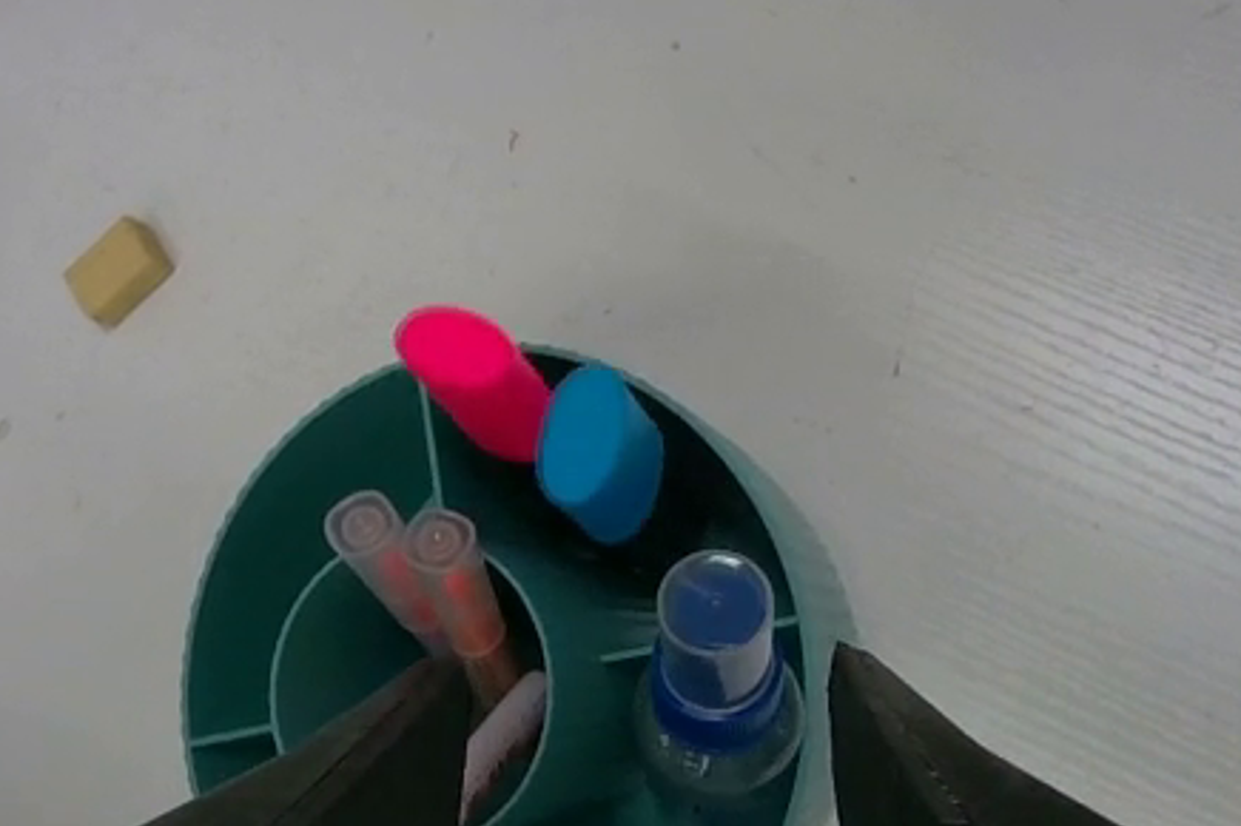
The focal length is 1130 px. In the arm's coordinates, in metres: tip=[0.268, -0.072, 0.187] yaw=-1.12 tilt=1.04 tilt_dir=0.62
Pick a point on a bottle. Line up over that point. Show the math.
Bottle: pixel (721, 713)
Spot straight below the gripper: (695, 685)
Gap right in the picture ≈ 0.000 m
Gap up in the picture ≈ -0.004 m
Picture right, in the arm's axes = (cos(yaw), sin(yaw)) = (cos(-1.12), sin(-1.12)) = (0.436, -0.900)
Picture up, in the arm's axes = (-sin(yaw), cos(yaw)) = (0.900, 0.436)
Move = gap right · picture right + gap up · picture up = 0.000 · (0.436, -0.900) + (-0.004) · (0.900, 0.436) = (-0.004, -0.002) m
New position = tip + move = (0.268, -0.072) + (-0.004, -0.002) = (0.264, -0.074) m
Distance to move = √((-0.004)² + (-0.002)²) = 0.004 m
Lined up before the move (within 0.02 m)? 0.004 < 0.02, so yes
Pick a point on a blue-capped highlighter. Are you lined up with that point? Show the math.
Blue-capped highlighter: pixel (601, 442)
Spot straight below the gripper: (695, 685)
Gap right in the picture ≈ -0.024 m
Gap up in the picture ≈ 0.045 m
Picture right, in the arm's axes = (cos(yaw), sin(yaw)) = (cos(-1.12), sin(-1.12)) = (0.436, -0.900)
Picture up, in the arm's axes = (-sin(yaw), cos(yaw)) = (0.900, 0.436)
Move = gap right · picture right + gap up · picture up = -0.024 · (0.436, -0.900) + 0.045 · (0.900, 0.436) = (0.030, 0.041) m
New position = tip + move = (0.268, -0.072) + (0.030, 0.041) = (0.298, -0.031) m
Distance to move = √(0.030² + 0.041²) = 0.051 m
Lined up (within 0.02 m)? 0.051 ≥ 0.02, so no
